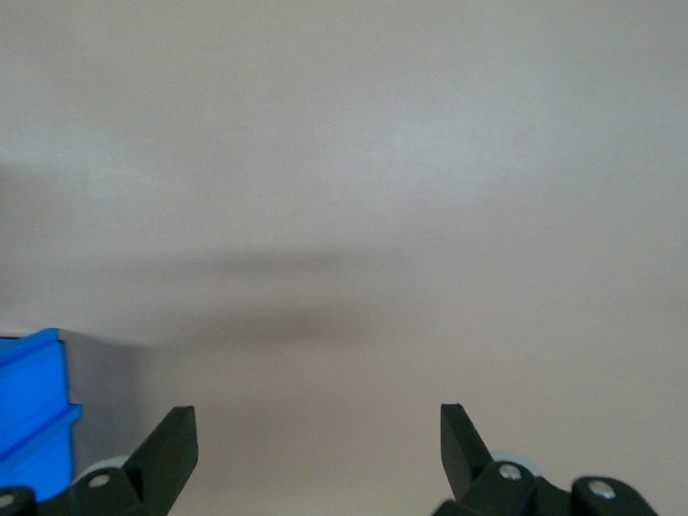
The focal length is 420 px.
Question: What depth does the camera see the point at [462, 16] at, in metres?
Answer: The point at [462, 16] sits about 0.501m away.

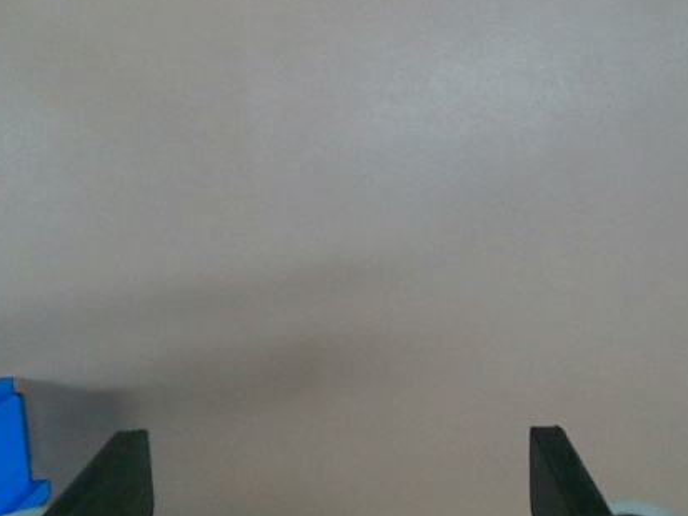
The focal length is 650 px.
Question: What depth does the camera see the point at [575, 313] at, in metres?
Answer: The point at [575, 313] sits about 0.666m away.

